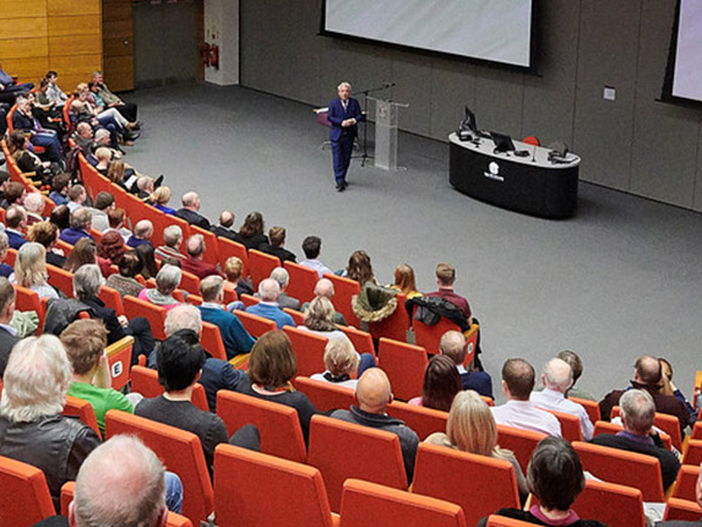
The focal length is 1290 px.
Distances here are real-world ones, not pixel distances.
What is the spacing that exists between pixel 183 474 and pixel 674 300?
657cm

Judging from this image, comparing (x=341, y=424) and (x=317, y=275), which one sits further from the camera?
(x=317, y=275)

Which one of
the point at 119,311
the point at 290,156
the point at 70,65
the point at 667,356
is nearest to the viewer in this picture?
the point at 119,311

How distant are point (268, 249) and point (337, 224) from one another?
2559 millimetres

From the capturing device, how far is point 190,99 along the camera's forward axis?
19.3 meters

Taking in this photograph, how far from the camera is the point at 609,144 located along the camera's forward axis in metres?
13.4

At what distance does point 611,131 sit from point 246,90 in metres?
8.07

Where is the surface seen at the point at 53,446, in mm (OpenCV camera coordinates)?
(-794, 488, 3394)

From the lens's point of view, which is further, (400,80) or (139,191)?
(400,80)

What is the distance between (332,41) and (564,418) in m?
13.1

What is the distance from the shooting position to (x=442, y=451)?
392 cm

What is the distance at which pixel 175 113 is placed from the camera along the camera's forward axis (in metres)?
18.1

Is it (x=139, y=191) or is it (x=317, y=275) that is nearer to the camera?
(x=317, y=275)

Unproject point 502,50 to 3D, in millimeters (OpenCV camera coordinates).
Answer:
(1653, -2342, 14431)

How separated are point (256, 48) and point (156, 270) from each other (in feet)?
40.9

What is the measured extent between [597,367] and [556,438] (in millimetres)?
4723

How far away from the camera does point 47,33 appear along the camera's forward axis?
19139 millimetres

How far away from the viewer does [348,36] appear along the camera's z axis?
17017 millimetres

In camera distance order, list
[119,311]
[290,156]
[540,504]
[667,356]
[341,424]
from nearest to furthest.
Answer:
[540,504]
[341,424]
[119,311]
[667,356]
[290,156]

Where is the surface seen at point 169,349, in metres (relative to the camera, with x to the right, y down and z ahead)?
(-0.55, 0.26, 3.90)

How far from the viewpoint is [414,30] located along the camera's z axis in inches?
618

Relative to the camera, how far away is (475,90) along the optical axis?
1514 cm

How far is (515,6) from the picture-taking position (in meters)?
14.1
